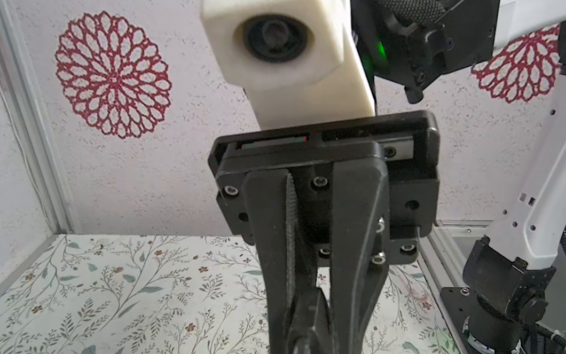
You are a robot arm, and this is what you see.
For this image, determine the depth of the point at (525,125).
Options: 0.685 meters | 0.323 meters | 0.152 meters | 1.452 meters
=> 0.685 meters
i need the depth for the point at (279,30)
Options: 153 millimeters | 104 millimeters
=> 104 millimeters
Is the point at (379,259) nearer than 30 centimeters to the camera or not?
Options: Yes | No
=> Yes
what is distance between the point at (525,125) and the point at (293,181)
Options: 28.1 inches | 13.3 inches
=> 28.1 inches
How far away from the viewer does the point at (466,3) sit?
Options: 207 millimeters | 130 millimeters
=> 207 millimeters
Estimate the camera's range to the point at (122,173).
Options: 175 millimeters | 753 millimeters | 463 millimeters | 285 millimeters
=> 753 millimeters
